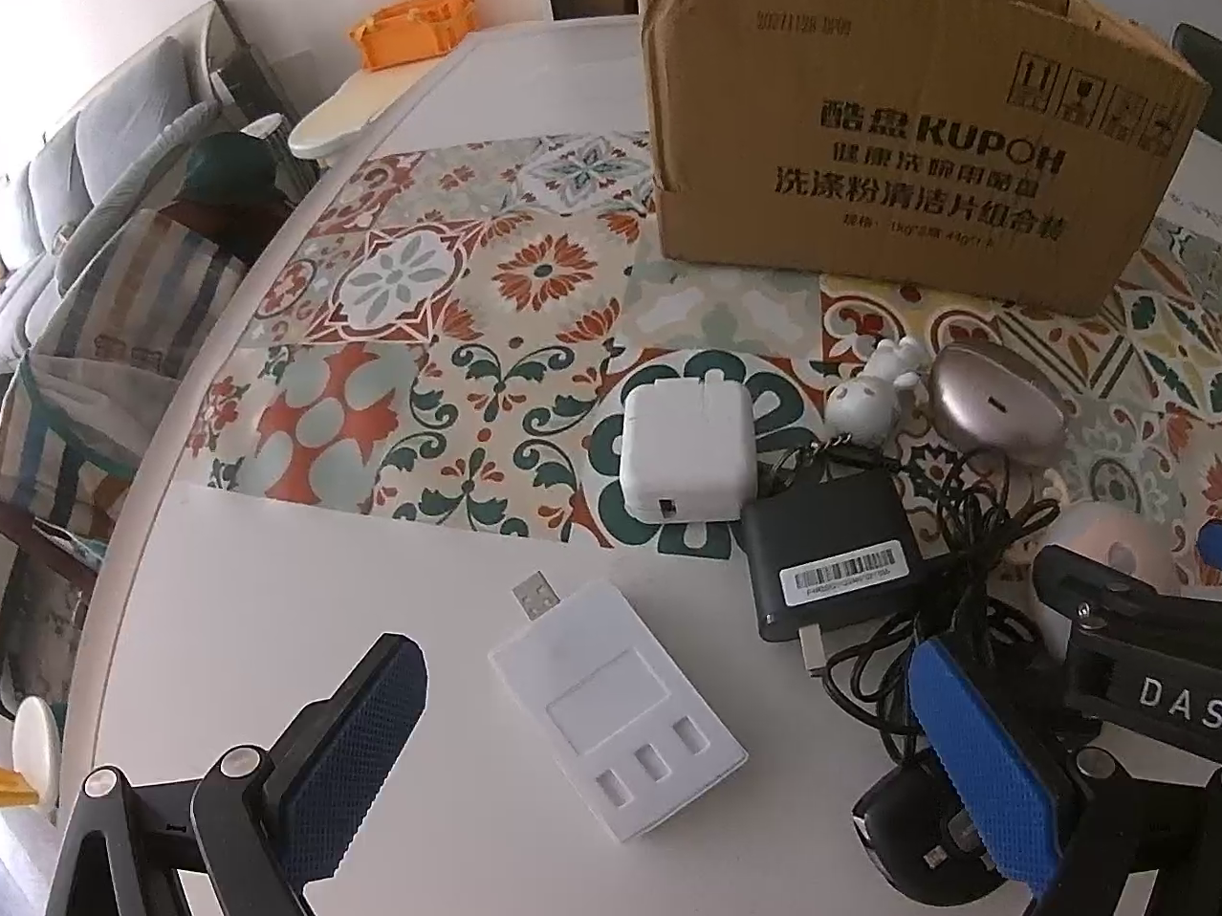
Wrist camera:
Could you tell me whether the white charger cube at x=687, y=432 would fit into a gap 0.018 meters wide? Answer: No
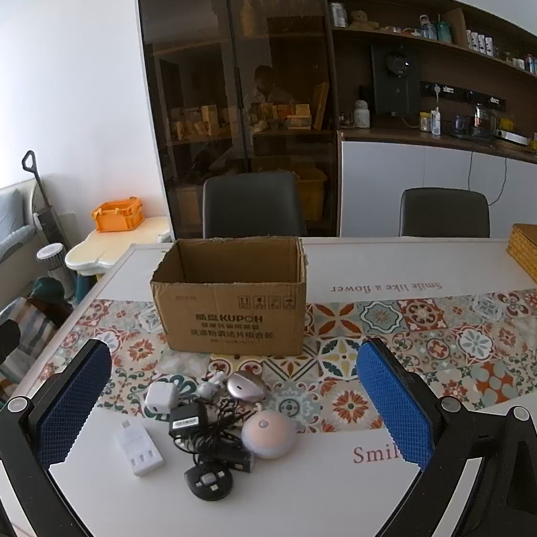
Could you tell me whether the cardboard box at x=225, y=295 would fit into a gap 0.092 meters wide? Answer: No
